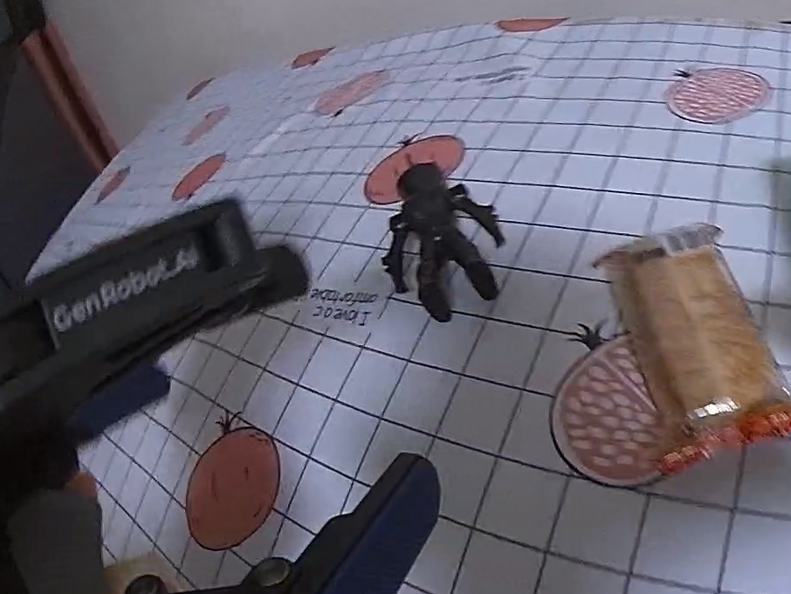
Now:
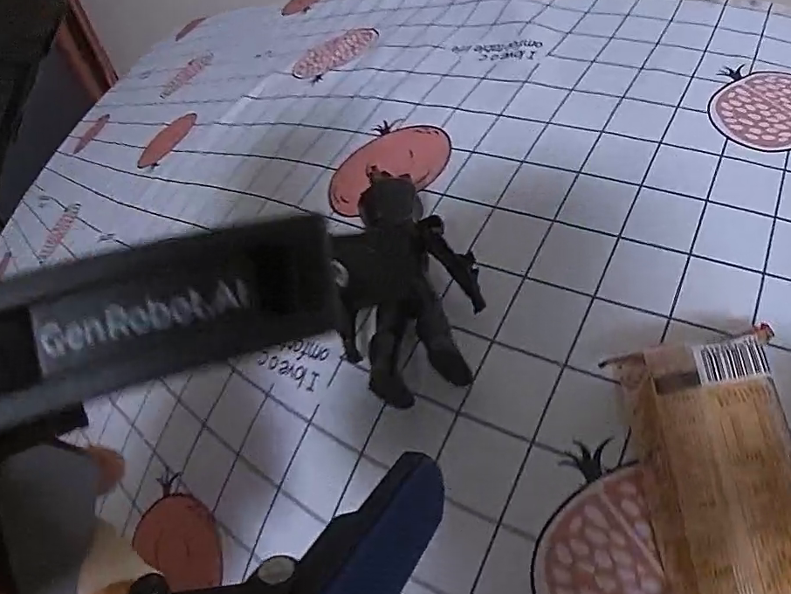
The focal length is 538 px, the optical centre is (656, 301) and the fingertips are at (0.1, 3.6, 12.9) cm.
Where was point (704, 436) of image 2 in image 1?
[671, 286]
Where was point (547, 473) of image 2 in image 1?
[559, 347]
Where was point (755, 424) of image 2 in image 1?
[709, 277]
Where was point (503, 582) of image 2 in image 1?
[527, 431]
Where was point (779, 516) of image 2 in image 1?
[735, 334]
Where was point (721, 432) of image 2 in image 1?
[684, 283]
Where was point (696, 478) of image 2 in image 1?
[666, 311]
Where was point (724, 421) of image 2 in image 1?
[685, 276]
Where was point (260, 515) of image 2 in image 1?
[317, 426]
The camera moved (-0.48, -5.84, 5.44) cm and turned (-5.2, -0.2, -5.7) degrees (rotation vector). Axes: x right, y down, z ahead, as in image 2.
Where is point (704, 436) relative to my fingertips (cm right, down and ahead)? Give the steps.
Same point in image 1: (671, 286)
Lens distortion: small
Without the rotation = (671, 286) rotated by (5.2, 0.2, 5.7) degrees = (677, 239)
Disparity in y = 239 − 436 = -197 px
Pixels from centre = 239 − 301 = -62 px
Depth = (focal length × move down − pixels from centre × move ahead) / disparity = (538 × (-5.84) − (-62) × 5.44) / (-197) = (-3141.92 − (-337.28)) / (-197) = -2804.64 / (-197) = 14.2 cm
Right of the camera = (x − centre x) × depth / focal length = (704 − 656) × 14.2 / 538 = 1.3 cm
Down from the camera = (y − centre y) × depth / focal length = (436 − 301) × 14.2 / 538 = 3.6 cm
Offset = (right, down, depth) − fingertips = (1.3, 3.6, 14.2) − (0.1, 3.6, 12.9) = (1.2, 0.0, 1.3) cm
Would closing now pinch that exact spot? maybe
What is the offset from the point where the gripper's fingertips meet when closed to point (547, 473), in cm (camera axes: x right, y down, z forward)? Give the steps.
Same point in image 1: (559, 347)
Lens distortion: small
Without the rotation = (559, 347) rotated by (5.2, 0.2, 5.7) degrees = (560, 288)
Disparity in y = 288 − 473 = -185 px
Pixels from centre = 288 − 301 = -13 px
Depth = (focal length × move down − pixels from centre × move ahead) / disparity = (538 × (-5.84) − (-13) × 5.44) / (-185) = (-3141.92 − (-70.72)) / (-185) = -3071.2 / (-185) = 16.6 cm
Right of the camera ≈ -3.5 cm
Down from the camera ≈ 5.6 cm
Offset = (right, down, depth) − fingertips = (-3.5, 5.6, 16.6) − (0.1, 3.6, 12.9) = (-3.6, 2.0, 3.7) cm
Would closing now pinch that exact spot? no
